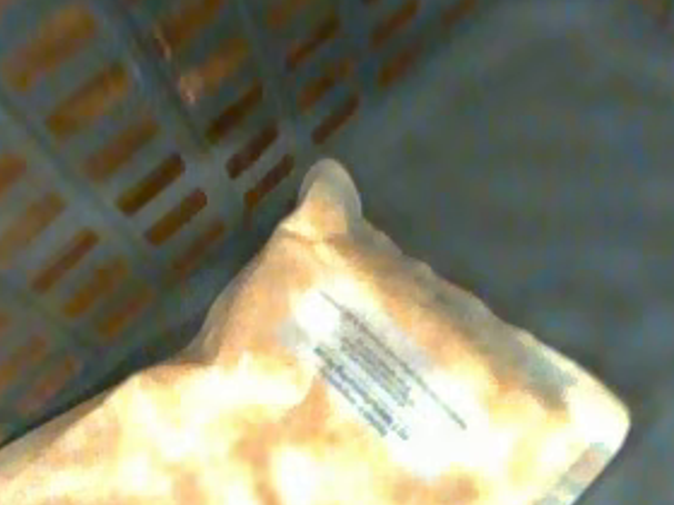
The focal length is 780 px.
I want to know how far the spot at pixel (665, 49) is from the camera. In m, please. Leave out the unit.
0.32
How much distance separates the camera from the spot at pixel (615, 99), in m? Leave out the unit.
0.32
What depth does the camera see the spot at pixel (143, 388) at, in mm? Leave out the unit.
277
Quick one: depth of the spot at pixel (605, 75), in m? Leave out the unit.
0.32
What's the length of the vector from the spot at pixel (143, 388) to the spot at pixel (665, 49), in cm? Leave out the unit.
25
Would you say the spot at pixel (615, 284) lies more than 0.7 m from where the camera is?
No
